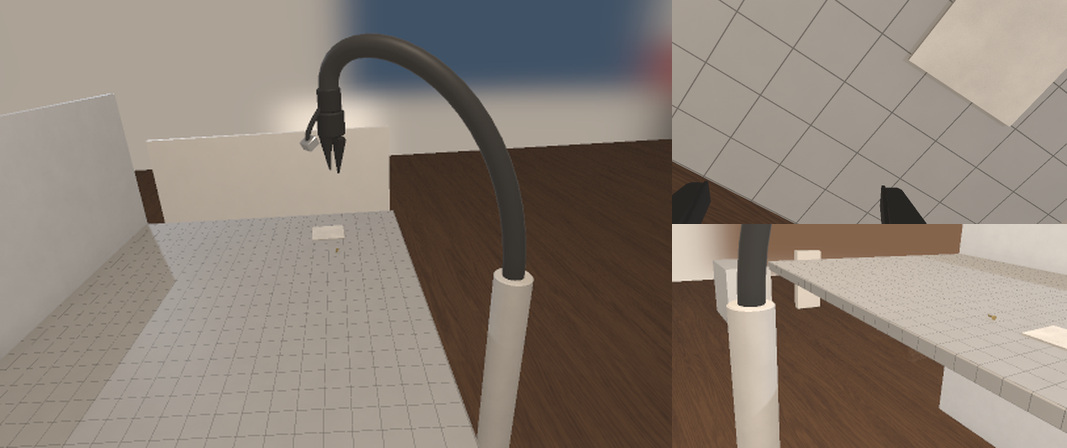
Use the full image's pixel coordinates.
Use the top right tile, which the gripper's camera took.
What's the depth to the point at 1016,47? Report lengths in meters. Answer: 0.348
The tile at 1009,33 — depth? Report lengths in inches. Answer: 13.5
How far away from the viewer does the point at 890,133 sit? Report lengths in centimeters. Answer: 37.9
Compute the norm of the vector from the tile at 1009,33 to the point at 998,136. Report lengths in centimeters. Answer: 8.9
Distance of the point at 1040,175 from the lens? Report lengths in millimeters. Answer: 410
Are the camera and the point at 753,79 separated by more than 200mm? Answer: yes
